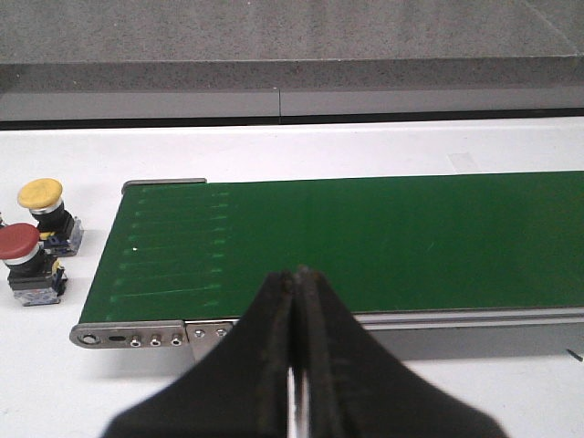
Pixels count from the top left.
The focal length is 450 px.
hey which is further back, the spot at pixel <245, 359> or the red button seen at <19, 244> The red button seen at <19, 244>
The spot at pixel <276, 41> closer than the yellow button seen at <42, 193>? No
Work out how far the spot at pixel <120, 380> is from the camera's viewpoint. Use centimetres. 36.0 cm
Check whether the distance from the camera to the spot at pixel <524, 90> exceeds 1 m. No
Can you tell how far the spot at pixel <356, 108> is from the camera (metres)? 0.616 m
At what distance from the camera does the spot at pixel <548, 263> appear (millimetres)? 358 mm
